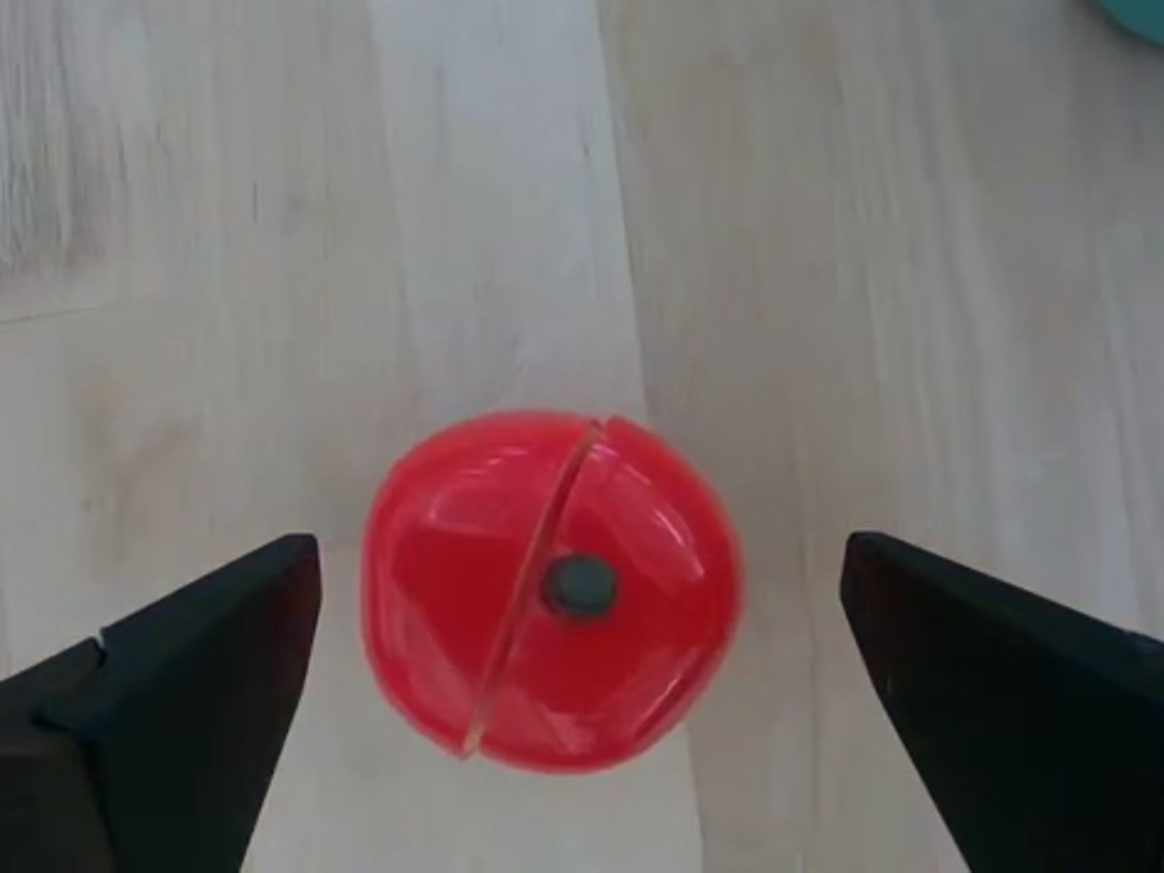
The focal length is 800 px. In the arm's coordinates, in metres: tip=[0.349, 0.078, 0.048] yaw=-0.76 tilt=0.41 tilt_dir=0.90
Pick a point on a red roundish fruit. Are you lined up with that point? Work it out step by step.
Red roundish fruit: at (553, 590)
Where the gripper would land: (590, 575)
Offset right in the image ≈ -0.005 m
Offset up in the image ≈ -0.002 m
Image right, in the arm's axes = (cos(yaw), sin(yaw)) = (cos(-0.76), sin(-0.76)) = (0.725, -0.689)
Image up, in the arm's axes = (-sin(yaw), cos(yaw)) = (0.689, 0.725)
Move = offset right × image right + offset up × image up = -0.005 × (0.725, -0.689) + (-0.002) × (0.689, 0.725) = (-0.005, 0.002) m
Target = tip + move = (0.349, 0.078) + (-0.005, 0.002) = (0.344, 0.080) m
Distance to move = √((-0.005)² + 0.002²) = 0.005 m
Lined up (within 0.02 m)? 0.005 < 0.02, so yes
